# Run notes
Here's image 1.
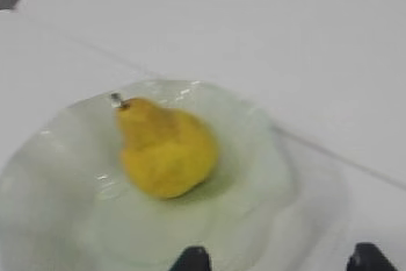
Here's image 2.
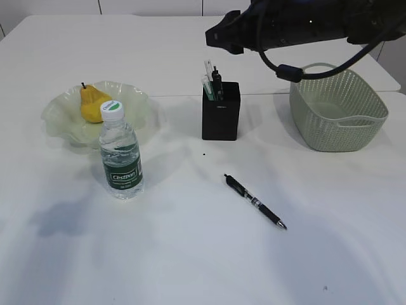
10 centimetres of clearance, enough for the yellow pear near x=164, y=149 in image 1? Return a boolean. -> true
